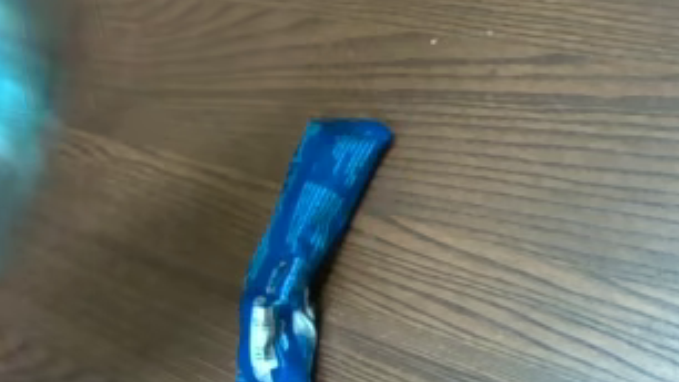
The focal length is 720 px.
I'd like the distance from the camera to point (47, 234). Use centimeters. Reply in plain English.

In this image, the depth of point (47, 234) is roughly 59.1 centimeters.

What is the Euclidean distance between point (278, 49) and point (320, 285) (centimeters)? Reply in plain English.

From point (278, 49) to point (320, 285) it is 17.7 centimeters.

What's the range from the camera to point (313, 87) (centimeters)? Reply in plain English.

Along the camera's viewing axis, point (313, 87) is 49.9 centimeters out.

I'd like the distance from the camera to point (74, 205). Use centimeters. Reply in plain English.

Measured from the camera, point (74, 205) is 58.6 centimeters away.

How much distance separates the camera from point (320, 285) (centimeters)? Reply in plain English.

From the viewpoint of this photo, point (320, 285) is 45.3 centimeters away.

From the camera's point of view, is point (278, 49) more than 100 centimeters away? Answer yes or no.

No.

